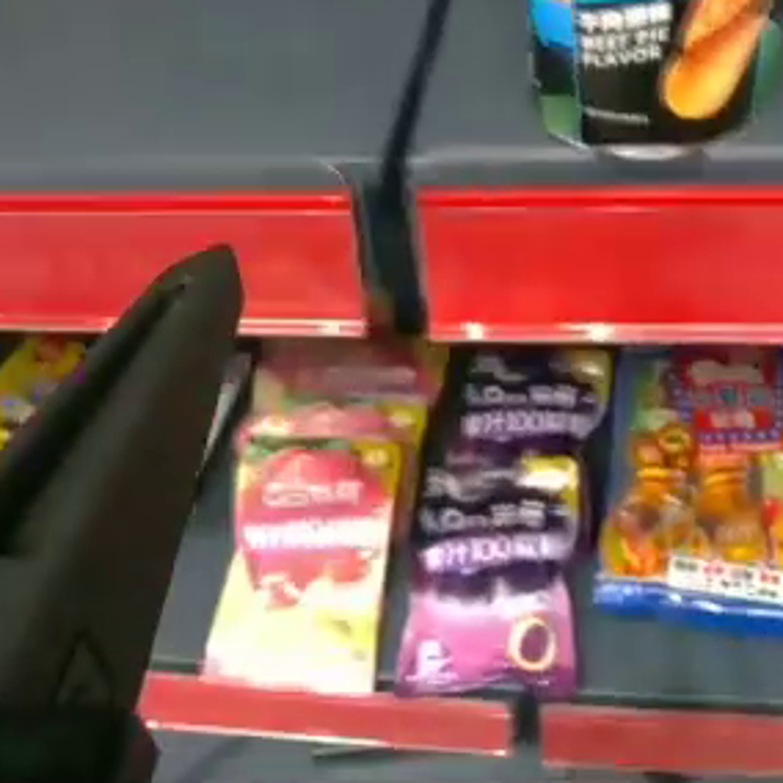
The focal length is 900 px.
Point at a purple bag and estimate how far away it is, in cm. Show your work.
Position in the image: (500, 511)
Endpoints: (420, 512), (577, 529)
Size in pixels = √((577 - 420)² + (529 - 512)²) = 158 px
Actual size ≈ 10.4 cm
Distance from the camera = focal length · actual size / size in pixels = 900 · 10.4 / 158 = 59.2 cm
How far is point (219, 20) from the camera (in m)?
0.285
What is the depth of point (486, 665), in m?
0.528
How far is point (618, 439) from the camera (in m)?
0.589
